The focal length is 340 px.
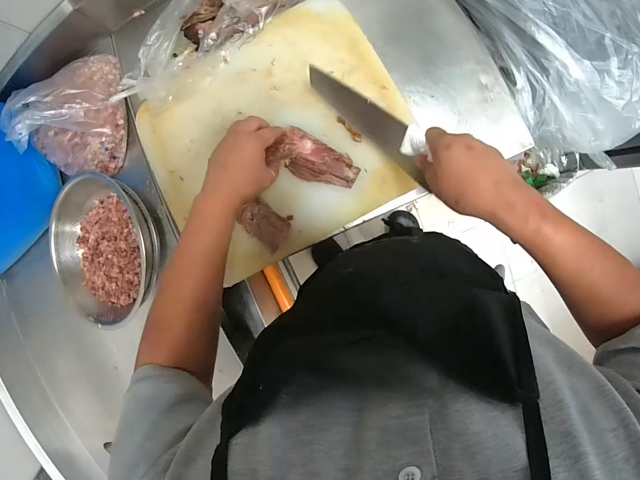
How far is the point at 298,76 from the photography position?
1.478 ft

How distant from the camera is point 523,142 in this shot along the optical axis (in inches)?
17.72

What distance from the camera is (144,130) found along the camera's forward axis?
486 mm

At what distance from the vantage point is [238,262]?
0.494 metres

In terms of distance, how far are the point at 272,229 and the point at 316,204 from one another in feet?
0.232

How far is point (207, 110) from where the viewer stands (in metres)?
0.470

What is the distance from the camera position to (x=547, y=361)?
17.8cm

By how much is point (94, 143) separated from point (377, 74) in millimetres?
486

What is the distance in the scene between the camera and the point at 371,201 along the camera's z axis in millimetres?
465

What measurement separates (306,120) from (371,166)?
0.114 metres

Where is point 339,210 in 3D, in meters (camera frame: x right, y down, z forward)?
(0.027, -0.041, 0.466)

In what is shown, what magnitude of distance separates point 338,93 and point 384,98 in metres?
0.078

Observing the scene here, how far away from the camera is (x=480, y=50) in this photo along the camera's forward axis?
16.99 inches

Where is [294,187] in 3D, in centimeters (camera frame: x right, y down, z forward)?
(-3.6, -7.4, 47.0)

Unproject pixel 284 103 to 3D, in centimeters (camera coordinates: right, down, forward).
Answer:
(-5.3, -19.6, 45.8)

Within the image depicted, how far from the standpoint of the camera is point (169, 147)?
0.482 meters

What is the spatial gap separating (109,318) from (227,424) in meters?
0.399

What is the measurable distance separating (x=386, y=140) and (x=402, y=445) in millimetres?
365
